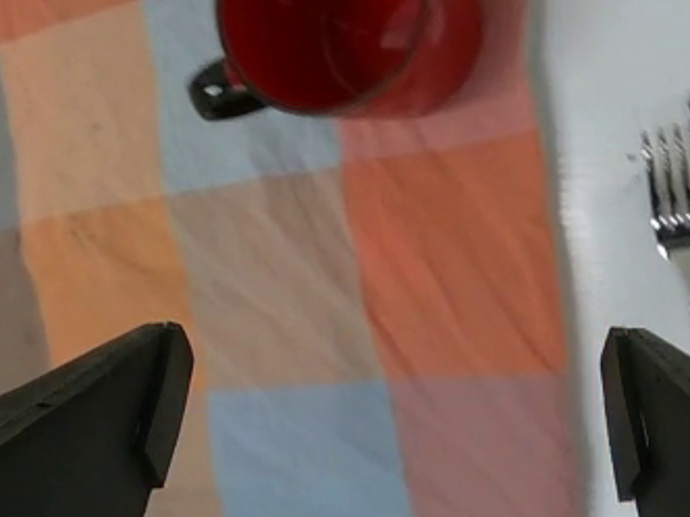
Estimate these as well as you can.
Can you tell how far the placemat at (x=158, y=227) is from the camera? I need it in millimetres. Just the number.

439

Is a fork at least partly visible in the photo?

Yes, part of a fork is visible.

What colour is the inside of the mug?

The inside of the mug is red.

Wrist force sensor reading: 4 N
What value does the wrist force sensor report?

4 N

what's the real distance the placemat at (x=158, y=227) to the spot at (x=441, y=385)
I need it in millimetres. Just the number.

172

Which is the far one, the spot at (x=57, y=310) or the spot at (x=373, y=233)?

spot at (x=57, y=310)

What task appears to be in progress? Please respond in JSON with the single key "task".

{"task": "possibly arranging or picking up tableware on a table"}

